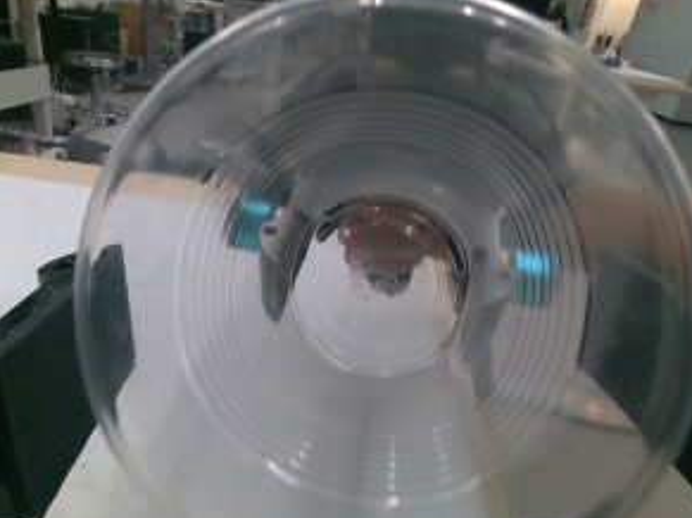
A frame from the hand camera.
<question>What's the z-distance of point (x=13, y=36) from the camera, in m? No need to be exact. Leave out the unit.</question>
<answer>2.3</answer>
<question>Which is closer: point (x=43, y=136), point (x=8, y=466)?</question>
<answer>point (x=8, y=466)</answer>
<question>how much further is point (x=105, y=100) than point (x=34, y=150) from the cam
Answer in m. No need to be exact. Leave out the unit.</question>
<answer>0.8</answer>
<question>What's the depth to point (x=70, y=481), in m? No need to be exact. Leave out the unit.</question>
<answer>0.2</answer>
<question>At what distance from the camera does point (x=86, y=153) appear, in m? No need to be exact. Leave out the unit.</question>
<answer>2.0</answer>
<question>What's the as-the-crow-flies distance from point (x=13, y=36) to point (x=8, y=466), in m? No need to be exact. Leave out the unit.</question>
<answer>2.9</answer>
